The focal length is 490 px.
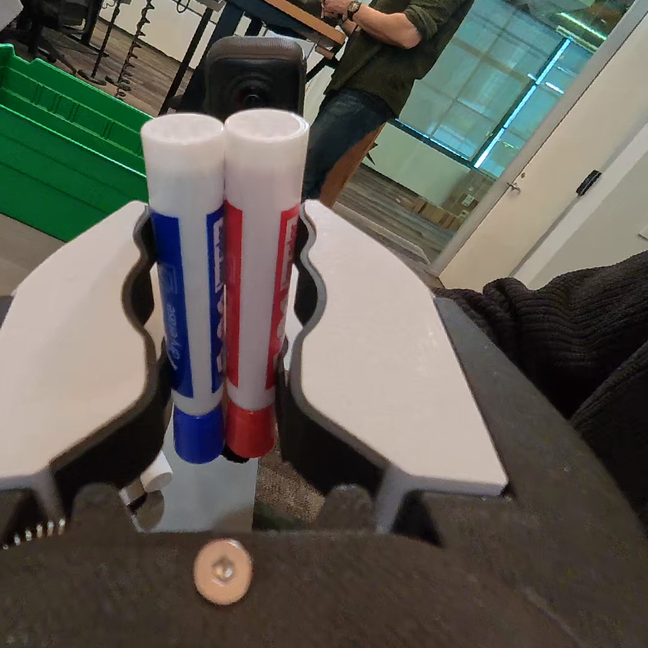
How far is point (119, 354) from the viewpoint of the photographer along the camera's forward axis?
0.077 metres

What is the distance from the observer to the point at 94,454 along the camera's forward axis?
2.58 inches

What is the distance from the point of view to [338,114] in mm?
1949

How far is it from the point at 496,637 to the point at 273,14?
177.9 cm

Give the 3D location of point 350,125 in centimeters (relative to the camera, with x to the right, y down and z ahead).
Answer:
(9.9, -83.6, 196.9)

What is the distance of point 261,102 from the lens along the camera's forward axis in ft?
0.666

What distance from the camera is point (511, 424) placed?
0.079 metres

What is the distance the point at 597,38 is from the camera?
15.204 ft

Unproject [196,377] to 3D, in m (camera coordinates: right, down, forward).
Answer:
(-0.038, 0.015, 0.141)

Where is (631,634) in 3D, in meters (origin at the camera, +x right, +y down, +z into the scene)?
(0.029, 0.030, 0.062)

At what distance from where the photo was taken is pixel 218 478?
0.335 m

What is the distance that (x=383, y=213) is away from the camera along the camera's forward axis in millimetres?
4969

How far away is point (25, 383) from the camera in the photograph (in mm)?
70
